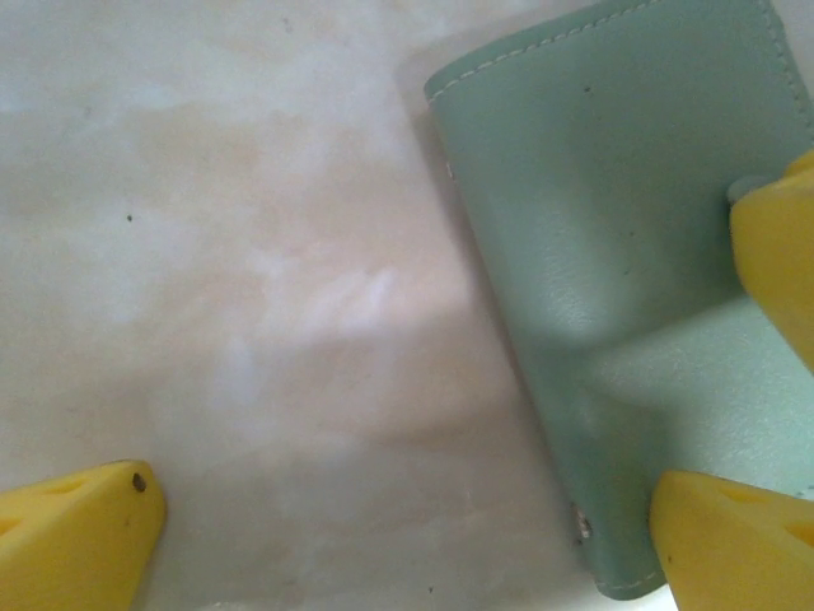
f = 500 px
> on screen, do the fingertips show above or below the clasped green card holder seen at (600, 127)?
The fingertips appear below the clasped green card holder seen at (600, 127) in the frame.
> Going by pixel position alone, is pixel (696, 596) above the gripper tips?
No.
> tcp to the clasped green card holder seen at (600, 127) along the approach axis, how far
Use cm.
About 2.2 centimeters.
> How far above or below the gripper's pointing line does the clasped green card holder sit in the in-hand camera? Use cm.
Nudge it 6.2 centimeters up.
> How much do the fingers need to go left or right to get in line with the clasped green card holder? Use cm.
It's 3.4 centimeters to the right.
